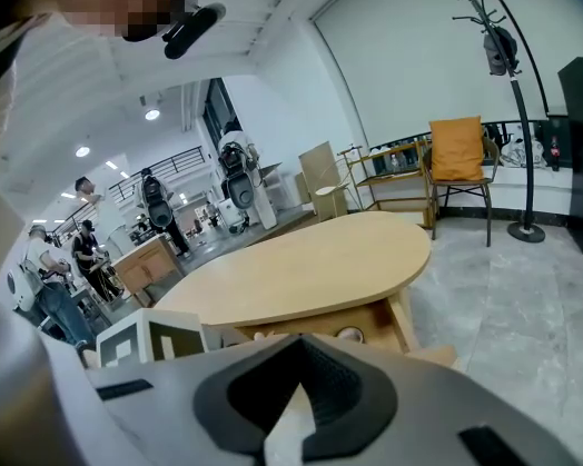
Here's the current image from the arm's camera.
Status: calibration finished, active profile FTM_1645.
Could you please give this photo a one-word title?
Workspace

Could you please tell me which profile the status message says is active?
The active profile is FTM_1645.

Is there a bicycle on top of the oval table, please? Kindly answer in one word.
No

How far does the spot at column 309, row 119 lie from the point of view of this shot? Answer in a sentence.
The distance from the camera to the spot at column 309, row 119 is 6 ft.

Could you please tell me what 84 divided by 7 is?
84 divided by 7 is 12.

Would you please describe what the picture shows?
A wide-angle view of an indoor space shows a light wooden oval table, a chair with an orange cushion, a dark coat stand and several people standing in the background on the left.

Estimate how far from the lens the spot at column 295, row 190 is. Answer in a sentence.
The spot at column 295, row 190 lies at roughly 9 ft from the camera.

